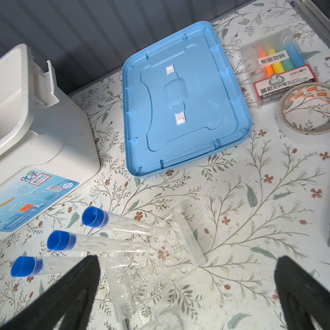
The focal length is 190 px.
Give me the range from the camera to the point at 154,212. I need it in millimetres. 327 millimetres
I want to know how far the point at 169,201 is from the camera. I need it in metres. 0.322 metres
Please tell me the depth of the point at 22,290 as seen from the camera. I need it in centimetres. 39.0 centimetres
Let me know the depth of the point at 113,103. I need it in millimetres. 483 millimetres
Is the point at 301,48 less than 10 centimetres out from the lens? no
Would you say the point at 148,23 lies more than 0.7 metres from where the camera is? no
